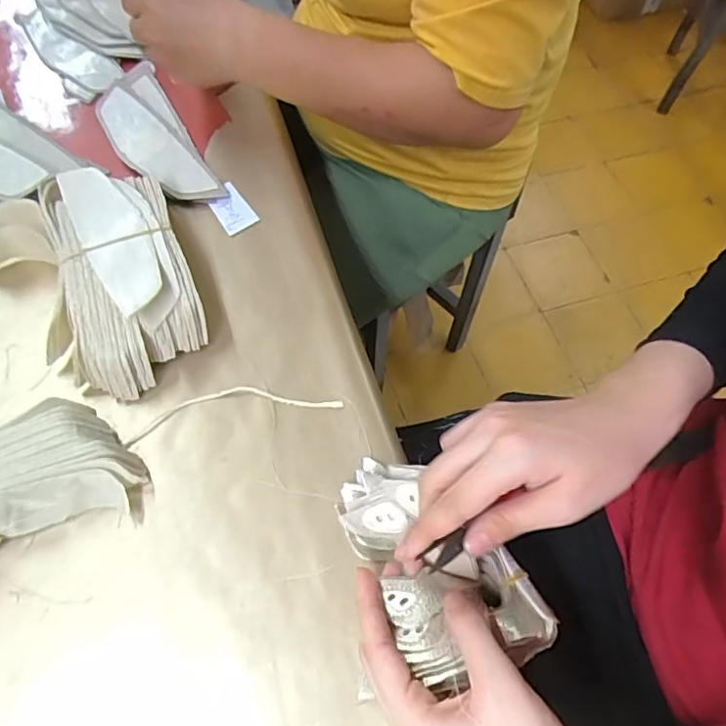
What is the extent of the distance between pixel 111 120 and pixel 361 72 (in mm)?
237

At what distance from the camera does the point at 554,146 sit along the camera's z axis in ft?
5.09

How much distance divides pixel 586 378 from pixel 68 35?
1077mm

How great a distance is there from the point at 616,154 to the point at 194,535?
1587 mm

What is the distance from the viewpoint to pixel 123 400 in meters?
0.39

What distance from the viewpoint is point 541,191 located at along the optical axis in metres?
1.48

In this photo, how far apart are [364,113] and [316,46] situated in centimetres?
6.0

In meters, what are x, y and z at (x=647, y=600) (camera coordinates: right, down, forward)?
(0.183, 0.153, 0.365)

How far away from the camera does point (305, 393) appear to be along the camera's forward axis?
0.39m

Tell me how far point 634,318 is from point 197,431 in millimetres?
1180

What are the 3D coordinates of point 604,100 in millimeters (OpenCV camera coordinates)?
(737, -804, 1732)

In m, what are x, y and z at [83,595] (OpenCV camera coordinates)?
(-0.164, 0.137, 0.330)

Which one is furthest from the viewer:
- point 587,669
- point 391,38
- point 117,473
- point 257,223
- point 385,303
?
point 385,303

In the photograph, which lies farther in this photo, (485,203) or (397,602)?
(485,203)

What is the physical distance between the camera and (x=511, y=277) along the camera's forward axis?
1.34 metres

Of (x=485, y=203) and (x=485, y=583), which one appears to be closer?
(x=485, y=583)

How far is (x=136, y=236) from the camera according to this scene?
394 mm

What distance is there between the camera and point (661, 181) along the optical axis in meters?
1.51

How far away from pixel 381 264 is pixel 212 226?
0.746 feet

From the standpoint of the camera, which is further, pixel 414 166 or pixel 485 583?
pixel 414 166

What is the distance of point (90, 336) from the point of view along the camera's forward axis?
37.0 cm

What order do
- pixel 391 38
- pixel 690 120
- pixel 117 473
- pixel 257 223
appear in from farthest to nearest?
pixel 690 120
pixel 391 38
pixel 257 223
pixel 117 473

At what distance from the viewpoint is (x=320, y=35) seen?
0.44 meters
